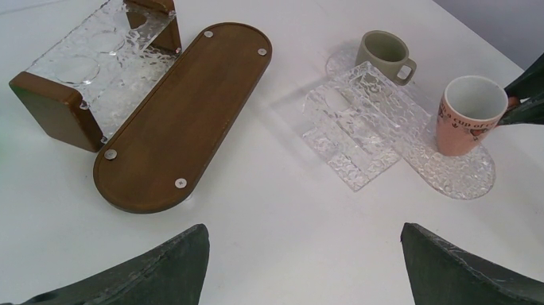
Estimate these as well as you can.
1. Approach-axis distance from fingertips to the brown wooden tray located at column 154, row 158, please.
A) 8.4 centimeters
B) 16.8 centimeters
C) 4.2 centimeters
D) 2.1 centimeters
B)
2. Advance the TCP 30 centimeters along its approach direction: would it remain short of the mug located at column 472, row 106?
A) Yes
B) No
B)
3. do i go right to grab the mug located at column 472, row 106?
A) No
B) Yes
B)
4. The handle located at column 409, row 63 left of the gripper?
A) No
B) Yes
A)
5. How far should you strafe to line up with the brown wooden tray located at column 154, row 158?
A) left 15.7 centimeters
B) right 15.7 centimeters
A)
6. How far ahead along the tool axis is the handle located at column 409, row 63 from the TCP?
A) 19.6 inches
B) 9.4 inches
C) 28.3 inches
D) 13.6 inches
D)
